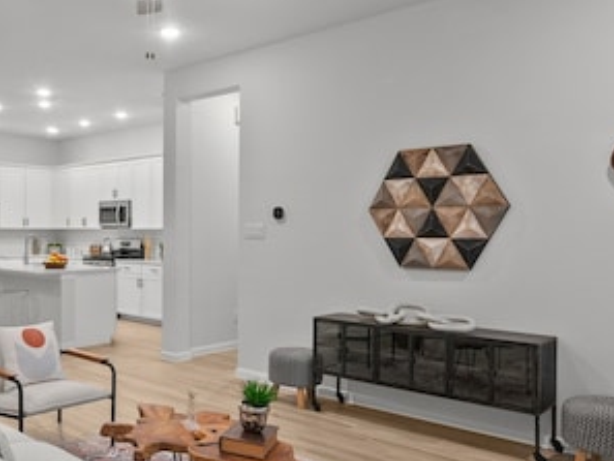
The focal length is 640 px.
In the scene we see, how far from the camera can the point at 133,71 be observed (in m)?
6.07

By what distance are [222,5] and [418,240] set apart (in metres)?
2.10

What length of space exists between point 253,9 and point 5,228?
6.86 meters

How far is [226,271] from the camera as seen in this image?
6611 mm

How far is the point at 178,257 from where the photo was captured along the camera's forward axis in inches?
235

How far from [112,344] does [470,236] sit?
4.16m

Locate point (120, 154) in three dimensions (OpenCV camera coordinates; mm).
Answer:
(-2809, -1154, 9312)

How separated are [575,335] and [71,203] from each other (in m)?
7.89

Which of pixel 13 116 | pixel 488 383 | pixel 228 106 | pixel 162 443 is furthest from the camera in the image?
pixel 13 116

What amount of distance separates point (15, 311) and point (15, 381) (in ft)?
13.7

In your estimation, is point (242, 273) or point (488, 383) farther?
point (242, 273)

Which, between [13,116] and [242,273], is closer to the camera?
[242,273]

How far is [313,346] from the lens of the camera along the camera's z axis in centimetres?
480

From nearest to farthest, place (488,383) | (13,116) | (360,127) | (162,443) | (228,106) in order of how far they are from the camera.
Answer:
(162,443), (488,383), (360,127), (228,106), (13,116)

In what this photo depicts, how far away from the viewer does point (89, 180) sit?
376 inches

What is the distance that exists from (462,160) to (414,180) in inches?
13.4

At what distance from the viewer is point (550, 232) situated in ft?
13.8

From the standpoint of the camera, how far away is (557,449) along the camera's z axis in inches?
160

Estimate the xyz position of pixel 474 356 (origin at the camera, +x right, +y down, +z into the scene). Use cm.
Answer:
(95, 75, 410)

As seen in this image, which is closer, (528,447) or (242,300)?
(528,447)

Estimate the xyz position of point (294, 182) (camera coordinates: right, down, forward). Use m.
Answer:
(-0.13, -0.38, 5.22)

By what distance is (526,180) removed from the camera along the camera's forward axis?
169 inches

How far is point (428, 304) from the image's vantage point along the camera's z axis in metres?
4.61
